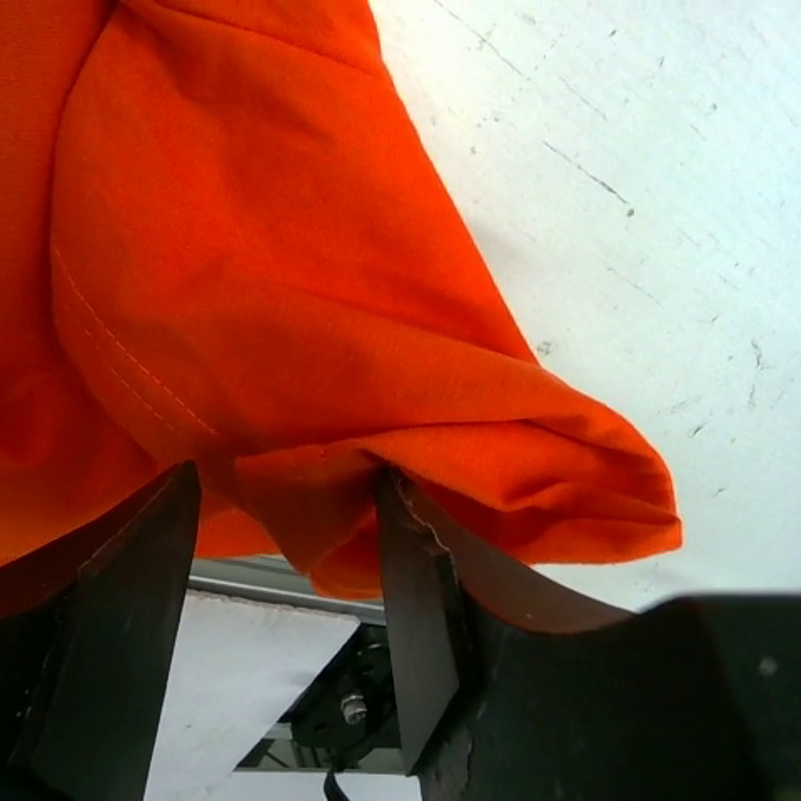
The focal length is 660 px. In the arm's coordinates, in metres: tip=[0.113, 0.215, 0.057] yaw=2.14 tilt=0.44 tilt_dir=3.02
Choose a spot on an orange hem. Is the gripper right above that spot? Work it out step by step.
Orange hem: at (331, 484)
Where the gripper would land: (286, 483)
Error right in the image ≈ 0.008 m
Error up in the image ≈ 0.005 m
Image right, in the arm's axes = (cos(yaw), sin(yaw)) = (cos(2.14), sin(2.14)) = (-0.539, 0.842)
Image up, in the arm's axes = (-sin(yaw), cos(yaw)) = (-0.842, -0.539)
Move = error right × image right + error up × image up = 0.008 × (-0.539, 0.842) + 0.005 × (-0.842, -0.539) = (-0.009, 0.004) m
Goal = tip + move = (0.113, 0.215) + (-0.009, 0.004) = (0.104, 0.219) m
Distance to move = √((-0.009)² + 0.004²) = 0.010 m
Lined up (within 0.02 m)? 0.010 < 0.02, so yes
